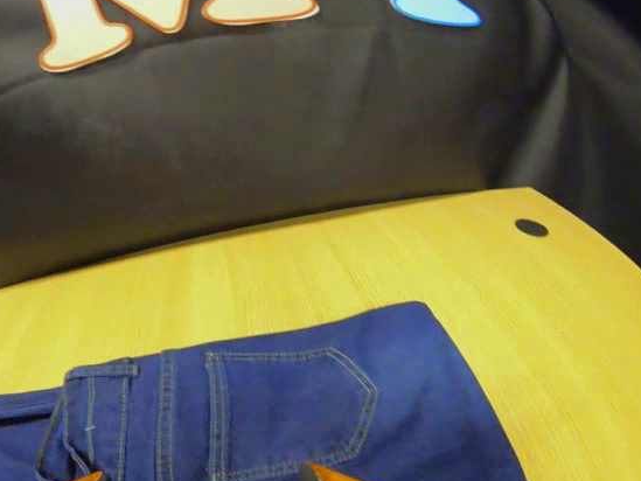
Q1. Looking at this photo, is point (x=304, y=159) or the jeans at (x=246, y=438) farther from where the picture was taken?
A1. Point (x=304, y=159).

Q2. Point (x=501, y=419) is how far from the camera?
A2. Roughly 25.8 centimetres.

Q3. Tell me the distance between the jeans at (x=246, y=438) and point (x=60, y=124).
A3. Roughly 46.5 centimetres.

Q4. Let me know the depth of point (x=514, y=255).
A4. Roughly 47.2 centimetres.

Q5. Depth of point (x=67, y=354) from the viewer?
A5. Roughly 35.5 centimetres.

Q6. Is point (x=490, y=207) more remote from the camera than point (x=60, y=124)? Reply YES or NO.
A6. YES.

Q7. what depth is point (x=81, y=74) at
A7. Roughly 35.9 centimetres.

